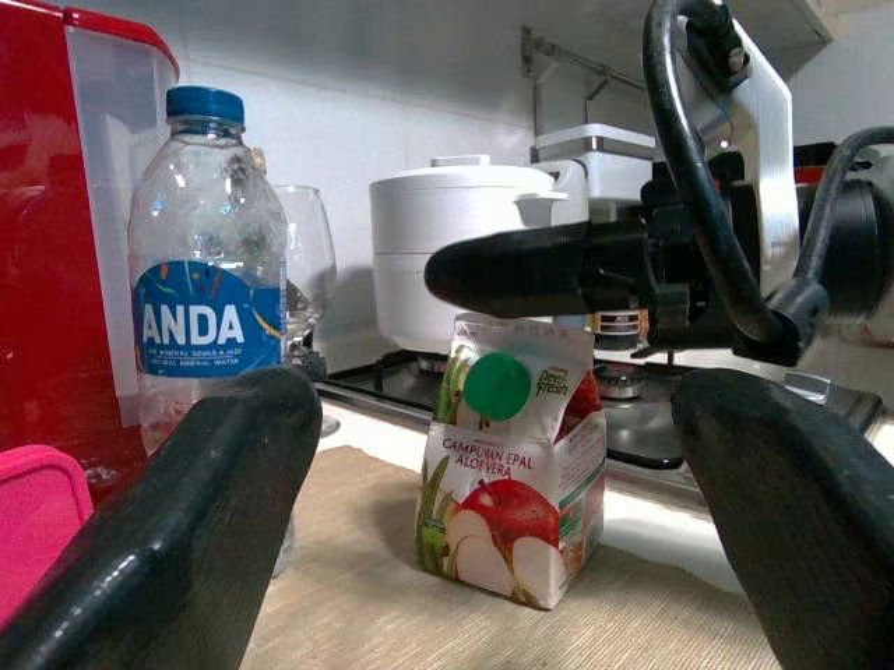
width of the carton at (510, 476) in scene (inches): 3.0
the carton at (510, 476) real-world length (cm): 11.1
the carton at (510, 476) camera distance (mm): 222
